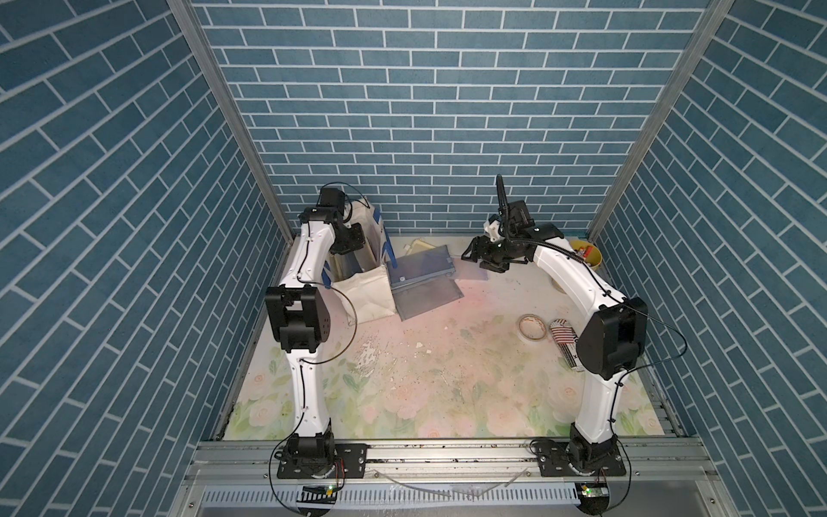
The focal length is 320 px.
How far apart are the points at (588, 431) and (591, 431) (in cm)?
0.7
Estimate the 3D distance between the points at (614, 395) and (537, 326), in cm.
40.8
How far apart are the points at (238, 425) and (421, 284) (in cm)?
63.4
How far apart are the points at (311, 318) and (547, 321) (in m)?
0.720
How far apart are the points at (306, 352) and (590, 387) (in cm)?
54.2
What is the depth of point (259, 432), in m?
0.796
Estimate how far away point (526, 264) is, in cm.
74.0
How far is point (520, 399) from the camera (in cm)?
84.5
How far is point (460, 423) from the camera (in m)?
0.810
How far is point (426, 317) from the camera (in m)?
1.014
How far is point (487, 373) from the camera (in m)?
0.895
